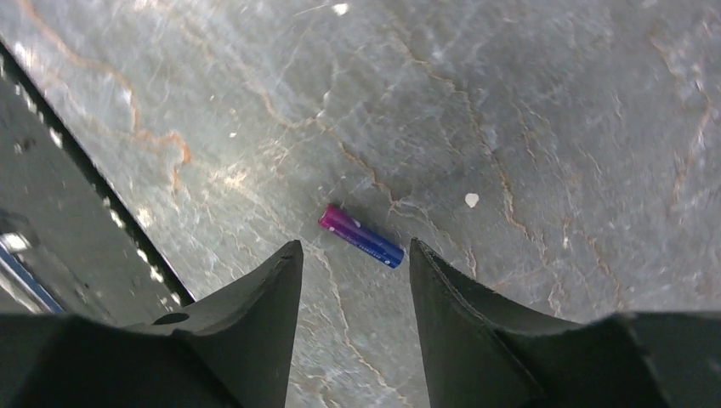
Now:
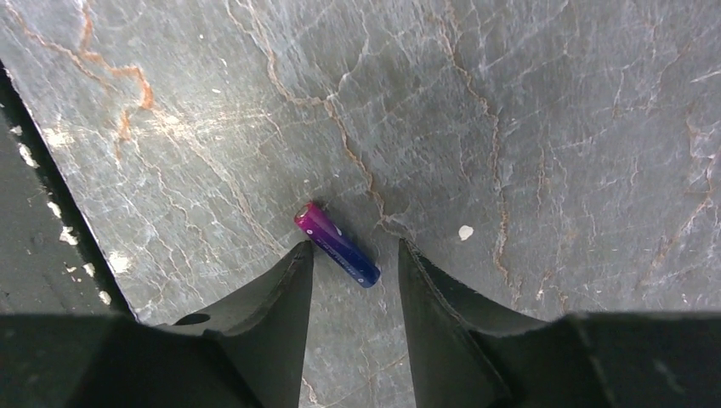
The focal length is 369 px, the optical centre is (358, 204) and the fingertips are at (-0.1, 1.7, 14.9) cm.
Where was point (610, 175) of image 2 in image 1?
[594, 113]
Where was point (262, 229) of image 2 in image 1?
[296, 237]
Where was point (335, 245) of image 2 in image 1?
[355, 236]
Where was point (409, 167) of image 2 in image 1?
[402, 154]
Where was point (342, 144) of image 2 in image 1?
[340, 149]
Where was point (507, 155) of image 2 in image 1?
[486, 122]
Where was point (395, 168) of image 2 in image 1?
[391, 158]
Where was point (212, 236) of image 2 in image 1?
[259, 251]
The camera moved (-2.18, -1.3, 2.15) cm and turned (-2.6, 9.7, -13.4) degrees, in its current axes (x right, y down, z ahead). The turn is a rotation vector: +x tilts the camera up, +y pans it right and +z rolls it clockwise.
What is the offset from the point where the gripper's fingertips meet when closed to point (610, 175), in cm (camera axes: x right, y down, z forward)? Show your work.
In image 1: (594, 113)
Lens distortion: small
With the camera's turn undone = (594, 113) rotated by (2.6, -9.7, 13.4) degrees = (531, 150)
Disparity in x = 531 - 610 = -79 px
Pixels from centre = 531 - 358 = 173 px
Depth = (focal length * move right - pixels from centre * move ahead) / disparity = (369 * (-2.18) - 173 * 2.15) / (-79) = (-804.42 - 371.95) / (-79) = -1176.37 / (-79) = 14.9 cm
Right of the camera = (x - centre x) * depth / focal length = (610 - 358) * 14.9 / 369 = 10.2 cm
Down from the camera = (y - centre y) * depth / focal length = (175 - 204) * 14.9 / 369 = -1.2 cm
Offset = (right, down, depth) - fingertips = (10.2, -1.2, 14.9) - (-0.1, 1.7, 14.9) = (10.3, -2.9, 0.0) cm
Would closing now pinch that exact spot? no
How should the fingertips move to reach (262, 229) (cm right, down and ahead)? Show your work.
In image 1: (296, 237)
Lens distortion: small
With the camera's turn undone = (296, 237) rotated by (2.6, -9.7, 13.4) degrees = (226, 198)
Disparity in x = 226 - 262 = -36 px
Pixels from centre = 226 - 358 = -132 px
Depth = (focal length * move right - pixels from centre * move ahead) / disparity = (369 * (-2.18) - (-132) * 2.15) / (-36) = (-804.42 - (-283.8)) / (-36) = -520.62 / (-36) = 14.5 cm
Right of the camera = (x - centre x) * depth / focal length = (262 - 358) * 14.5 / 369 = -3.8 cm
Down from the camera = (y - centre y) * depth / focal length = (229 - 204) * 14.5 / 369 = 1.0 cm
Offset = (right, down, depth) - fingertips = (-3.8, 1.0, 14.5) - (-0.1, 1.7, 14.9) = (-3.7, -0.7, -0.4) cm
Would closing now pinch that exact spot? maybe
